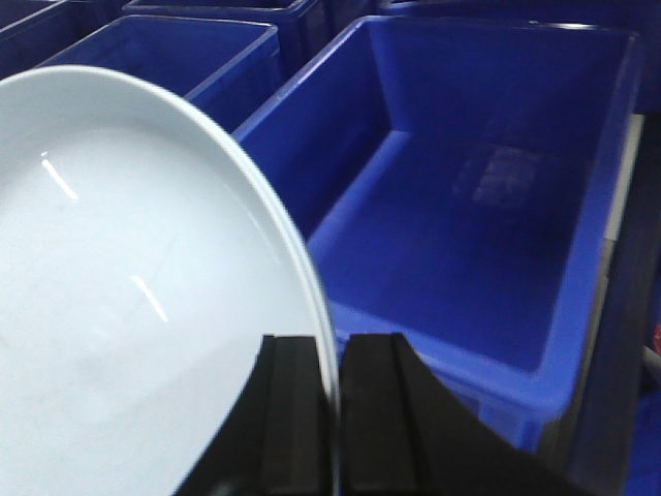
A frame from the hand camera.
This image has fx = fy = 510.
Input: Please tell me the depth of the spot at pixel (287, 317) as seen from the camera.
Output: Approx. 0.132 m
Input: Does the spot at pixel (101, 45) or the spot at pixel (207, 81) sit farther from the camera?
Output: The spot at pixel (101, 45)
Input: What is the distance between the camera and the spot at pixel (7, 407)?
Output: Approx. 0.161 m
